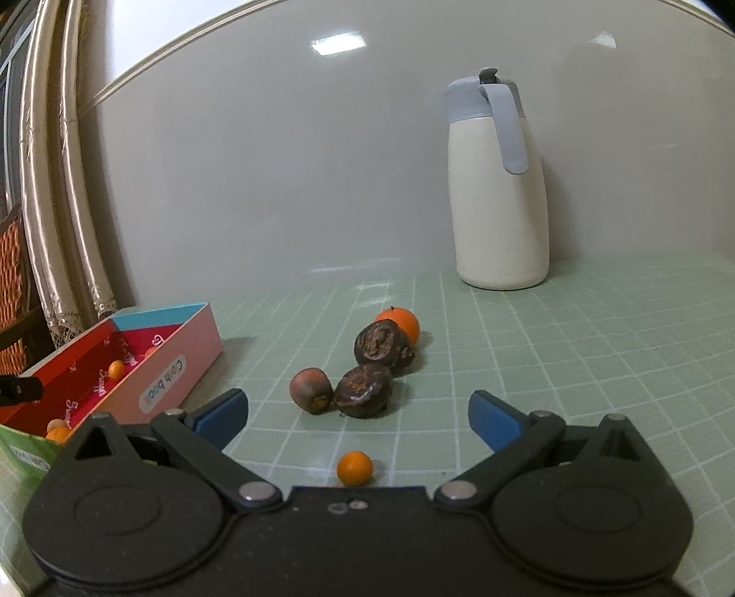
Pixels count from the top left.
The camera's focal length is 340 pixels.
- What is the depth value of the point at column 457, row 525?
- Roughly 4.7 cm.
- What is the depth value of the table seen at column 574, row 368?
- Roughly 22.0 cm.
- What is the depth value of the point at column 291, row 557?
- Roughly 4.0 cm.
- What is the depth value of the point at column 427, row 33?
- Roughly 38.2 cm.
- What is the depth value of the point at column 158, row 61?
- Roughly 46.6 cm.
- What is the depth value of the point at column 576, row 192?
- Roughly 42.2 cm.
